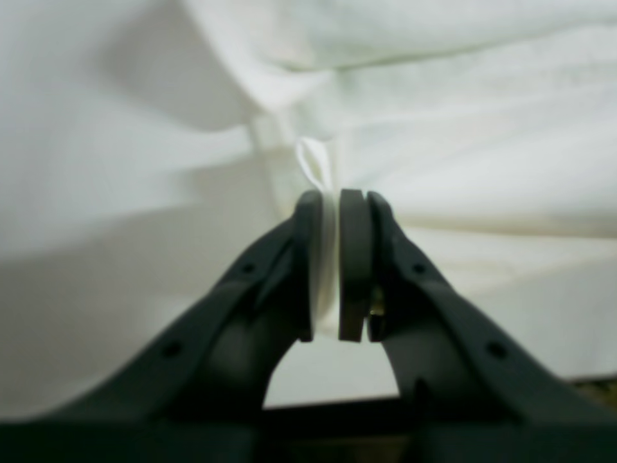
<question>Depth to the t-shirt located at column 499, row 128, please.</question>
<answer>0.143 m</answer>
<question>depth from camera for the spot at pixel column 480, row 135</question>
<answer>0.143 m</answer>
<question>Between the spot at pixel column 48, row 372 and the spot at pixel column 364, row 257, which is nearer the lens?</question>
<answer>the spot at pixel column 364, row 257</answer>
<question>I'm trying to tell which is farther from the camera, the spot at pixel column 567, row 206 or the spot at pixel column 178, row 187.</question>
<answer>the spot at pixel column 178, row 187</answer>
<question>What is the true 3D distance from the spot at pixel column 480, row 135 to the t-shirt located at column 499, row 128?</question>
<answer>0.009 m</answer>
